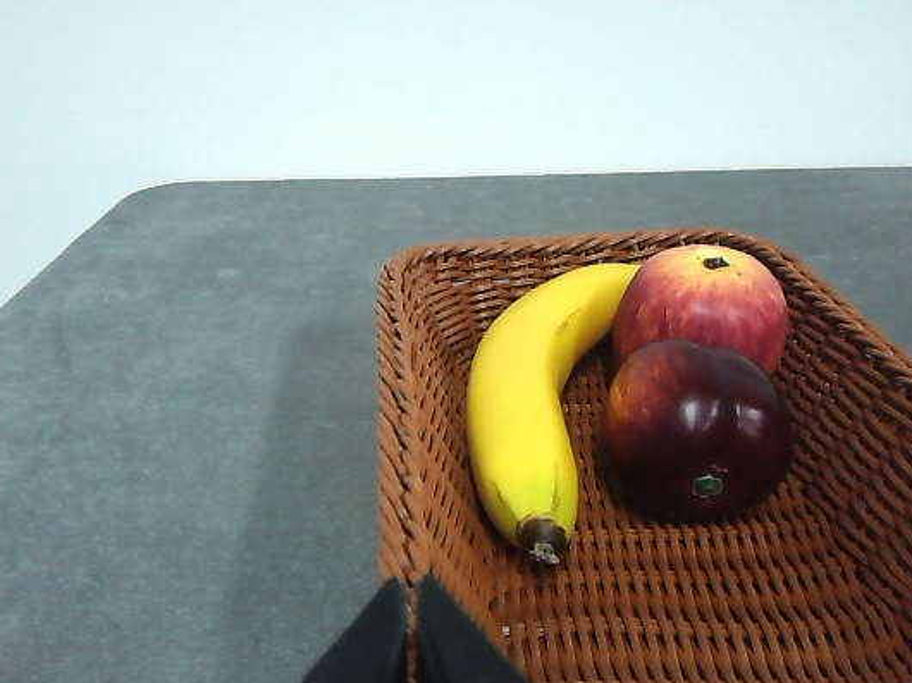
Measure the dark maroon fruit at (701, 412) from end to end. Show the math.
Actual span ~ 6.4 cm
Edges: (682, 519), (714, 346)
Apparent span = sqrt((714 - 682)**2 + (519 - 346)**2) = 176 px
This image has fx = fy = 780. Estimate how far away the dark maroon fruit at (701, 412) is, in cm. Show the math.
Distance from the camera = focal length * actual span / apparent span = 780 * 6.4 / 176 = 28.4 cm
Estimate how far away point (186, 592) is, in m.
0.284
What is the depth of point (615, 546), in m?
0.288
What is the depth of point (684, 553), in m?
0.284
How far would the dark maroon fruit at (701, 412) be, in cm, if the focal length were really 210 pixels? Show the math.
Distance from the camera = focal length * actual span / apparent span = 210 * 6.4 / 176 = 7.6 cm
